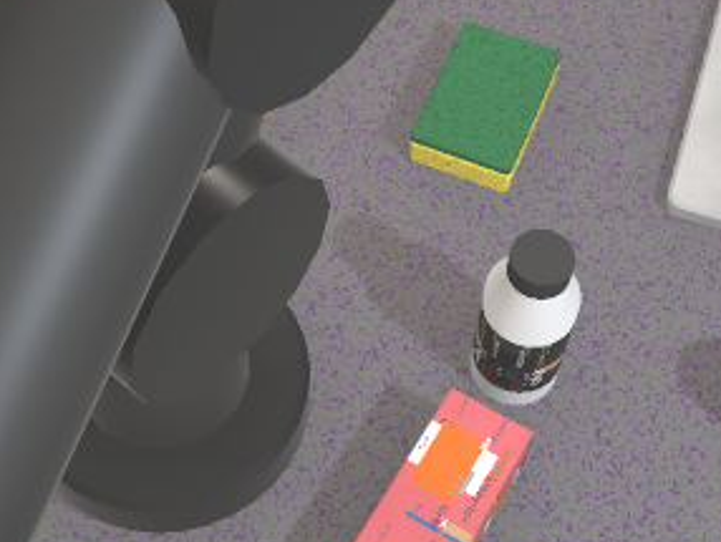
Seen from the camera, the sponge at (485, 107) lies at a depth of 773 mm.
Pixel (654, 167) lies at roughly 785 mm from the camera.
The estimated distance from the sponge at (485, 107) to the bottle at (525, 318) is 178 mm.
